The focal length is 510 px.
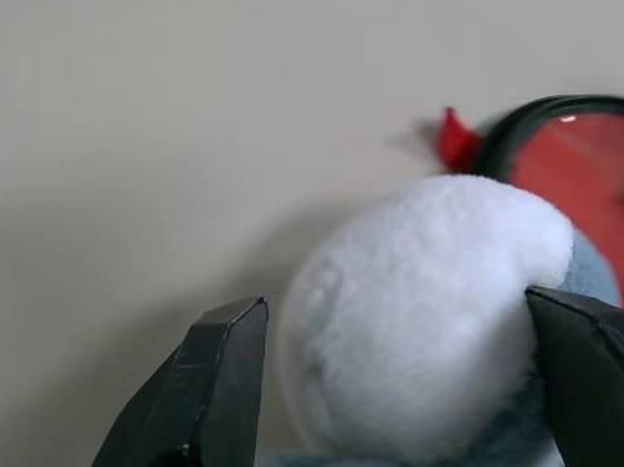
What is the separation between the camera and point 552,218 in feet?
0.343

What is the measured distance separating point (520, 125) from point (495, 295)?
5.03 inches

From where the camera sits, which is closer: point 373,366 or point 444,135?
point 373,366

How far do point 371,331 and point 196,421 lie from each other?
3.6cm

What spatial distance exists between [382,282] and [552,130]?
0.475 feet

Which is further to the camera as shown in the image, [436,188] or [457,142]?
[457,142]

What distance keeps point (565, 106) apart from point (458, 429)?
171mm

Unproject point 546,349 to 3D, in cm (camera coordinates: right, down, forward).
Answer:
(4.2, 2.1, 8.7)

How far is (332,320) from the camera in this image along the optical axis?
0.300 ft

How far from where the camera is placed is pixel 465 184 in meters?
0.105

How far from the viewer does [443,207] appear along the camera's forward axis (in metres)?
0.099

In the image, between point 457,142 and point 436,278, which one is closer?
point 436,278

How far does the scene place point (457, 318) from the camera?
0.284 feet

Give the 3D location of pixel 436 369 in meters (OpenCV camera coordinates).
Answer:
(0.021, 0.023, 0.084)

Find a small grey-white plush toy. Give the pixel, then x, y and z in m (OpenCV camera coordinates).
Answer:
(426, 329), at (0.020, 0.017, 0.085)

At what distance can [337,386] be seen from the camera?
88mm

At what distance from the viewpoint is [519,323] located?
0.298 feet

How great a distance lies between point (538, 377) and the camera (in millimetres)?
89
